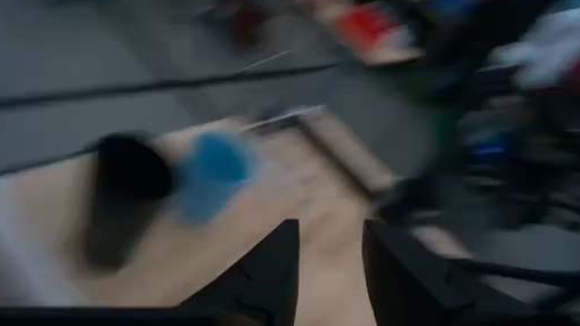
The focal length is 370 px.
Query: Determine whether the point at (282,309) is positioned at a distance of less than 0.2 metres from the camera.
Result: yes
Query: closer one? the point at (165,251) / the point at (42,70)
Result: point at (165,251)
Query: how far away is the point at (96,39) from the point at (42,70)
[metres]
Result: 0.43
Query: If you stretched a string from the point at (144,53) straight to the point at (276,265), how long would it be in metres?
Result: 2.40
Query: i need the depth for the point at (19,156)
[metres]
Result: 1.40
